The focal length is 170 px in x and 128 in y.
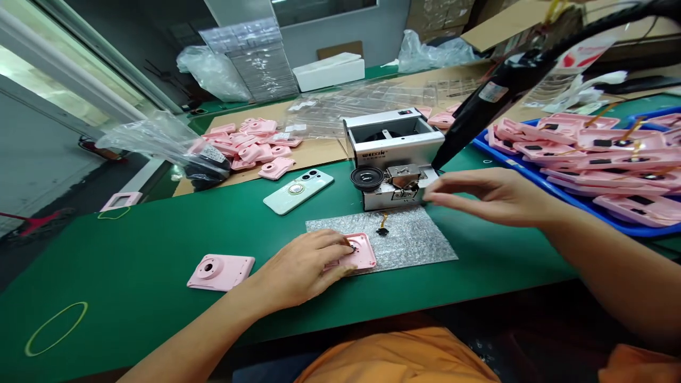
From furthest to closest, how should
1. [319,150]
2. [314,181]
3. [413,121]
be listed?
[319,150]
[314,181]
[413,121]

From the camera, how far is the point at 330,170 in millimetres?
417

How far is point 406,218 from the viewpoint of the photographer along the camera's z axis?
11.71 inches

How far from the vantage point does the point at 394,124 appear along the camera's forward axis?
280 millimetres

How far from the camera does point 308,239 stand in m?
0.23

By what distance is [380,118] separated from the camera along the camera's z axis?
0.28m

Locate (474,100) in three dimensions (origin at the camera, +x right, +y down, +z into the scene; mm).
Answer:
(152, -135, 178)

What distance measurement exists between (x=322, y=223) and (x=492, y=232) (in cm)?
29.4

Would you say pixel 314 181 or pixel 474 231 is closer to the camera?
pixel 474 231

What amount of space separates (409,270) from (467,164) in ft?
1.24

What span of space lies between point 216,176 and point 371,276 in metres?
0.48

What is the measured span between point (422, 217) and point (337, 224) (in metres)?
0.15

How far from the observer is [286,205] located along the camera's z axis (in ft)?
1.16

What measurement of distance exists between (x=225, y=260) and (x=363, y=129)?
381 millimetres

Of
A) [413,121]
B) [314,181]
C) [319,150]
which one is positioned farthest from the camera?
[319,150]

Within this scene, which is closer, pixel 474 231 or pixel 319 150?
pixel 474 231

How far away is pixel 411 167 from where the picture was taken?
250mm

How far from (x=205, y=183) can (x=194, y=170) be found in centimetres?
5.2

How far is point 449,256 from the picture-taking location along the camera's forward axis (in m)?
0.25

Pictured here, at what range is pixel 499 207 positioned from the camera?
16.6 cm

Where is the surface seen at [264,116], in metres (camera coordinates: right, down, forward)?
(-0.313, -0.463, 0.736)

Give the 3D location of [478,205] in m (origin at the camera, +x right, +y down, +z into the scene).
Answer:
(0.150, 0.015, 0.171)
